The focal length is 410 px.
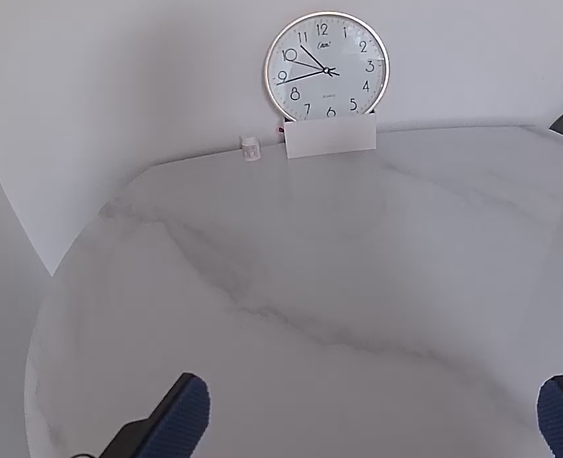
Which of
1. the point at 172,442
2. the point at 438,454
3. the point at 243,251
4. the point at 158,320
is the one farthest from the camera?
the point at 243,251

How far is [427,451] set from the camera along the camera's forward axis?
13.79 inches

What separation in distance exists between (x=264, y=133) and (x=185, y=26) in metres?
0.301

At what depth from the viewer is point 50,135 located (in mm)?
836

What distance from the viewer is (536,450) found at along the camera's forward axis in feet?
1.041

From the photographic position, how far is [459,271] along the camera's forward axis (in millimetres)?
536

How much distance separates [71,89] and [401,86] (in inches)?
28.65

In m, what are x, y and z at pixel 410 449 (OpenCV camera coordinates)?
(0.123, 0.223, 0.355)

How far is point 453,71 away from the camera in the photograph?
32.09 inches

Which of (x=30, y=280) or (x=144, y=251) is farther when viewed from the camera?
(x=30, y=280)

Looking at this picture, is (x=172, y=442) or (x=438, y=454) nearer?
(x=172, y=442)

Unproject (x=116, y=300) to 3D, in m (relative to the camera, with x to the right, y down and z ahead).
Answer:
(-0.263, 0.103, 0.600)

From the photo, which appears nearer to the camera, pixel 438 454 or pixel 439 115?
pixel 438 454

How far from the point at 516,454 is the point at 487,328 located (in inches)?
6.74

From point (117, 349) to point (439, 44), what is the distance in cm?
83.3

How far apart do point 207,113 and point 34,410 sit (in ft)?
2.151

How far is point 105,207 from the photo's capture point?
82.9cm

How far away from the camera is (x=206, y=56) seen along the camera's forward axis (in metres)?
0.782

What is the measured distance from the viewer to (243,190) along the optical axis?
781 mm

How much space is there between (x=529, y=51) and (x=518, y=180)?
1.186 ft

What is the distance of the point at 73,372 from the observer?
0.501 m

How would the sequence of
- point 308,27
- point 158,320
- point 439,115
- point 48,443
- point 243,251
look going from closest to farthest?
point 48,443, point 158,320, point 243,251, point 308,27, point 439,115

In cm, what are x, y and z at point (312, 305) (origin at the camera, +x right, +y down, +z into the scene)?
(3.9, 9.9, 53.1)
